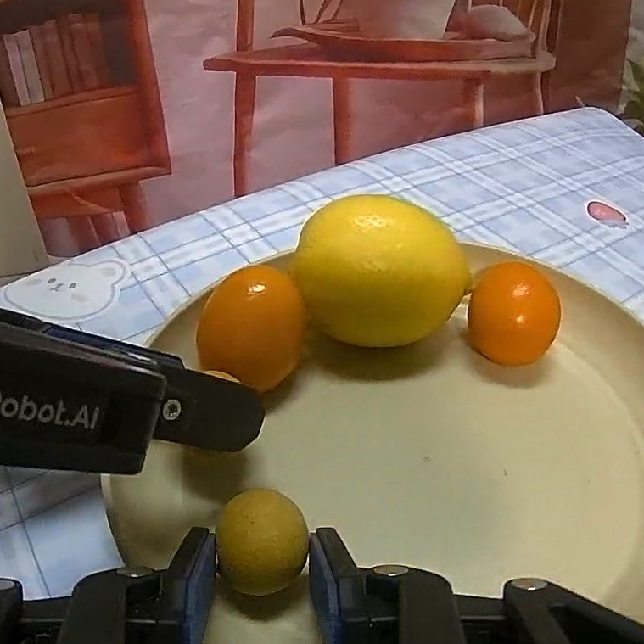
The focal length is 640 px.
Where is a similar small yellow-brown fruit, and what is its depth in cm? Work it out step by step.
Location: (265, 541)
Endpoints: (257, 488), (268, 596)
Size in the image = √((268 - 257)² + (596 - 488)²) = 109 px
Actual size ≈ 2.5 cm
Depth = focal length × actual size / size in the image = 640 × 2.5 / 109 = 14.7 cm
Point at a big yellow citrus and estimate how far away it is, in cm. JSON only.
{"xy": [378, 270], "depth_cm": 20.5}
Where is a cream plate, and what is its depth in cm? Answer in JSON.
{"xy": [518, 507], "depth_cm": 18.3}
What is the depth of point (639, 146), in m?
0.399
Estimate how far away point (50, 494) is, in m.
0.213
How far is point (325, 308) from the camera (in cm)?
21.6
